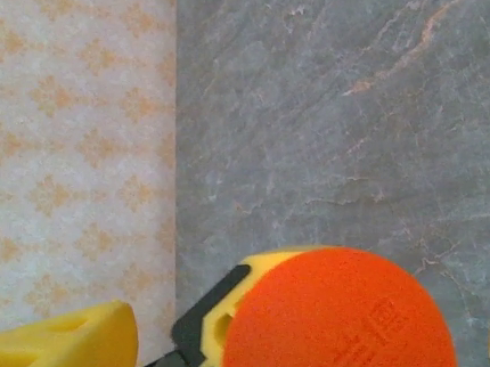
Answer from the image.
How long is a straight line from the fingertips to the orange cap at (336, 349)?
I estimate 0.8cm.

